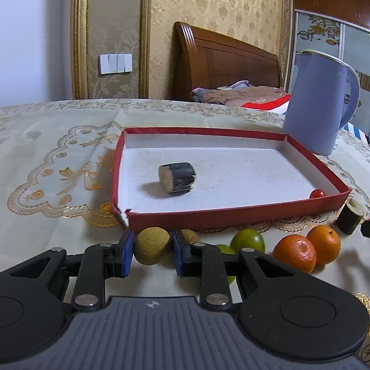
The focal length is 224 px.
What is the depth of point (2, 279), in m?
0.061
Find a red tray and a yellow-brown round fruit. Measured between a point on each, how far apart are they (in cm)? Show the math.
Red tray: at (213, 217), depth ≈ 20.1 cm
Yellow-brown round fruit: at (151, 246), depth ≈ 13.4 cm
Offset across the image ≈ 5.8 cm
Depth offset = 20.1 - 13.4 = 6.7 cm
Total distance = √(offset across the image² + depth offset²) = √(5.8² + 6.7²) = 8.9 cm
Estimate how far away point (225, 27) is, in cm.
135.0
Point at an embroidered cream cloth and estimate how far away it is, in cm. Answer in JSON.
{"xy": [5, 176], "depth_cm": 28.1}
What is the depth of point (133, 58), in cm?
96.4
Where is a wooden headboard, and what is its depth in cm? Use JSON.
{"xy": [225, 63], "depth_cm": 135.9}
